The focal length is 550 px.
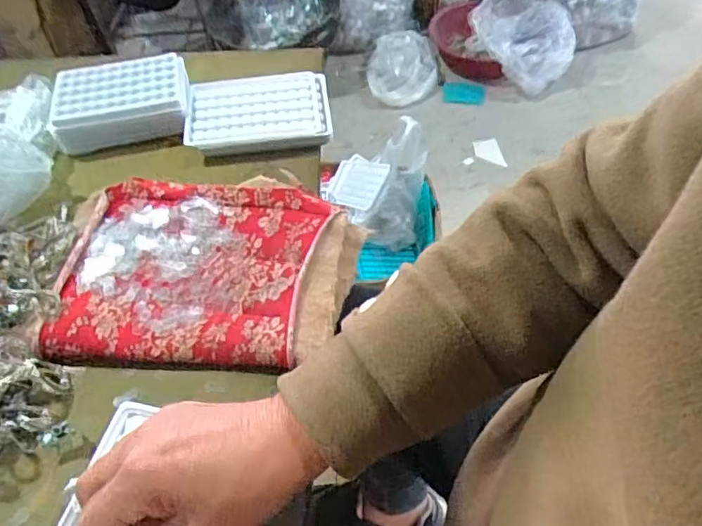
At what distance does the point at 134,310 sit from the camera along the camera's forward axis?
407 mm

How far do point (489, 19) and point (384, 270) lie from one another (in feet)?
3.520

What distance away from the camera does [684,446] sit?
0.177 metres

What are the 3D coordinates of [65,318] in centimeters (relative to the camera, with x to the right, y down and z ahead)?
(-20.4, 4.0, 39.5)

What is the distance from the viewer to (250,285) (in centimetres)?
41.8

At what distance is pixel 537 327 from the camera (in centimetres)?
29.5

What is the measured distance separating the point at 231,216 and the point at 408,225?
60.8cm

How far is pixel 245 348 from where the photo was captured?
38.3cm

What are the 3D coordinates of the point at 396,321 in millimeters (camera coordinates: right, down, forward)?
(24, 30, 286)

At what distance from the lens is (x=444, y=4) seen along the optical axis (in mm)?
1793

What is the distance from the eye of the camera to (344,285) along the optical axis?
0.433m

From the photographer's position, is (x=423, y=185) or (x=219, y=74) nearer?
(x=219, y=74)

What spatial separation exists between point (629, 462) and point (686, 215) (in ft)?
0.284

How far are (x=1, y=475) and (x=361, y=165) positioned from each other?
808mm

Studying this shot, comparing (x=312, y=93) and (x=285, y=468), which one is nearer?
(x=285, y=468)

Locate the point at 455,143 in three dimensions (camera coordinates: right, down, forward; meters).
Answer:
(0.303, -0.348, 1.603)

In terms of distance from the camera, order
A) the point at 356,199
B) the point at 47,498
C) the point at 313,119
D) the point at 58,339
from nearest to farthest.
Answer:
the point at 47,498, the point at 58,339, the point at 313,119, the point at 356,199

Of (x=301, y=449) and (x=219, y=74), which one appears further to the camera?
(x=219, y=74)

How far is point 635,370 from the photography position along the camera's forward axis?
193 mm

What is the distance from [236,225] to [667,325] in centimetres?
33.7

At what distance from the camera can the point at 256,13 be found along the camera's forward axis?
1.591 meters

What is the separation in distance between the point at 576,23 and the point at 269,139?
1.475m

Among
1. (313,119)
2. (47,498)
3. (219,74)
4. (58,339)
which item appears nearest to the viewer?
(47,498)
